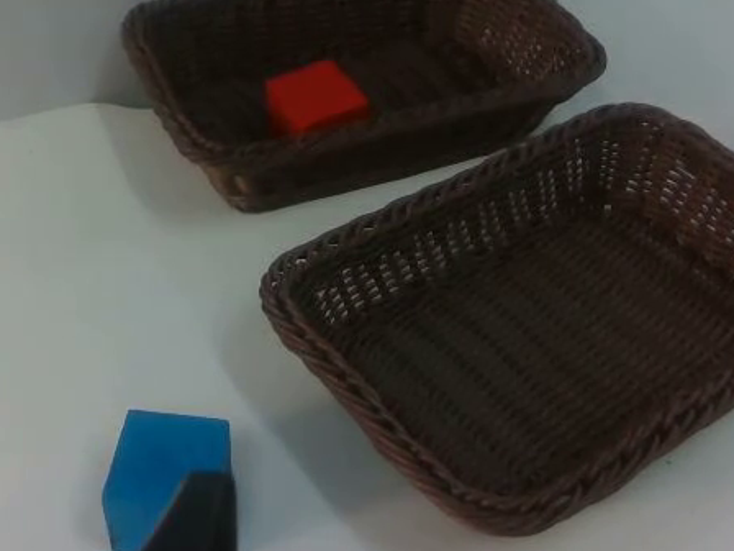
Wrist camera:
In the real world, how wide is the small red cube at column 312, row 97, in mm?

56

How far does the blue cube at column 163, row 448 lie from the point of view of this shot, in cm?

45

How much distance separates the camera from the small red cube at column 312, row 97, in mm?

632

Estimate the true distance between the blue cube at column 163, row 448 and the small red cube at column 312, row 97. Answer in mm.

270

